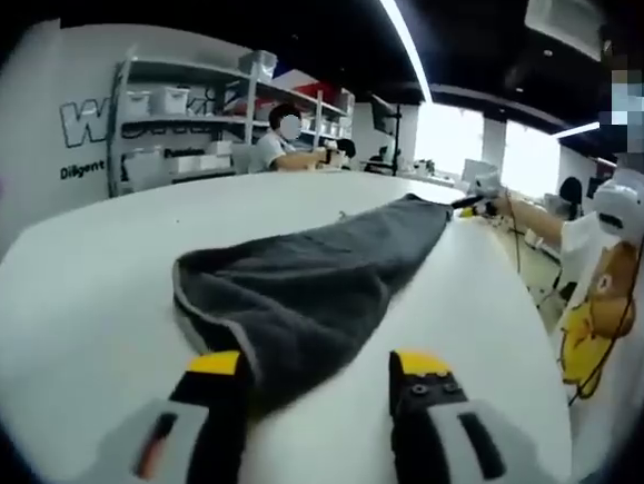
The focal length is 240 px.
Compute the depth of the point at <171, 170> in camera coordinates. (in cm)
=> around 191.9 cm
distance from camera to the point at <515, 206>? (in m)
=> around 0.530 m
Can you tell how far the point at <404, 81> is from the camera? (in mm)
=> around 4352 mm
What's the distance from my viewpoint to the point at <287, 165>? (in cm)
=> around 151.9 cm
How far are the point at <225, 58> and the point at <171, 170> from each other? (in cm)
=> around 185.7 cm
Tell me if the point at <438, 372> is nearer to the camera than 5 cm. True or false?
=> false
